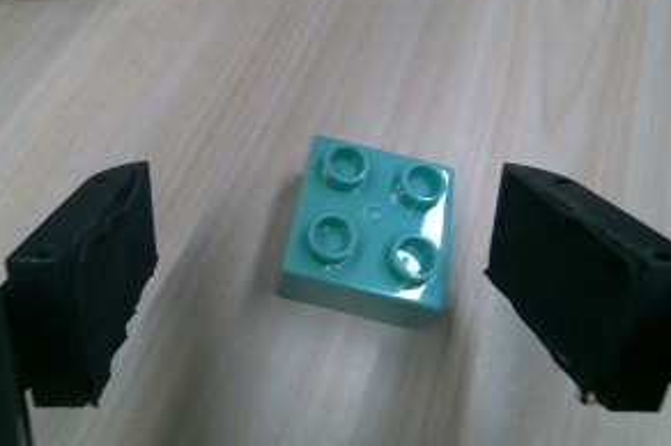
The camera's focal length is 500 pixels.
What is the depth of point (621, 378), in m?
0.067
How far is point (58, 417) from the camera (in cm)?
9.3
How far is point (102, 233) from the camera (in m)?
0.071
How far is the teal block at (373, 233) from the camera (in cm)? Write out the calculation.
Actual size ≈ 3.1 cm
Opposite edges: (296, 215), (448, 251)
Size in the image = √((448 - 296)² + (251 - 215)²) = 156 px
Distance from the camera = focal length · actual size / size in the image = 500 · 3.1 / 156 = 9.9 cm
